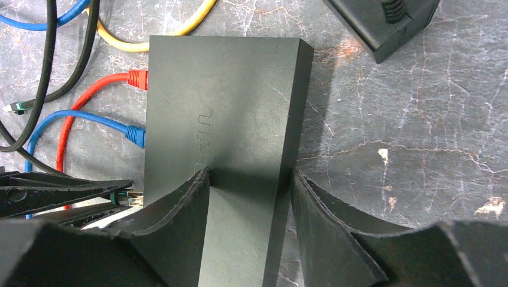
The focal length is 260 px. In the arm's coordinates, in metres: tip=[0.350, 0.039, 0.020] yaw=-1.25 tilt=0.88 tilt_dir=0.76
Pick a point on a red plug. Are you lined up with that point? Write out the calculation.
Red plug: at (138, 75)
Going straight down, the gripper lands at: (250, 174)
Offset right in the picture: about -0.087 m
Offset up in the picture: about 0.062 m
Picture right, in the arm's axes = (cos(yaw), sin(yaw)) = (cos(-1.25), sin(-1.25)) = (0.315, -0.949)
Picture up, in the arm's axes = (-sin(yaw), cos(yaw)) = (0.949, 0.315)
Move = offset right * picture right + offset up * picture up = -0.087 * (0.315, -0.949) + 0.062 * (0.949, 0.315) = (0.031, 0.102) m
Goal = tip + move = (0.350, 0.039) + (0.031, 0.102) = (0.381, 0.141) m
Distance to move = sqrt(0.031^2 + 0.102^2) = 0.107 m
Lined up (within 0.02 m)? 0.107 >= 0.02, so no
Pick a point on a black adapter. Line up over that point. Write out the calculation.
Black adapter: at (383, 22)
Going straight down, the gripper lands at: (250, 174)
Offset right in the picture: about 0.066 m
Offset up in the picture: about 0.066 m
Picture right, in the arm's axes = (cos(yaw), sin(yaw)) = (cos(-1.25), sin(-1.25)) = (0.315, -0.949)
Picture up, in the arm's axes = (-sin(yaw), cos(yaw)) = (0.949, 0.315)
Move = offset right * picture right + offset up * picture up = 0.066 * (0.315, -0.949) + 0.066 * (0.949, 0.315) = (0.083, -0.042) m
Goal = tip + move = (0.350, 0.039) + (0.083, -0.042) = (0.433, -0.003) m
Distance to move = sqrt(0.083^2 + (-0.042)^2) = 0.093 m
Lined up to begin with (within 0.02 m)? 0.093 >= 0.02, so no
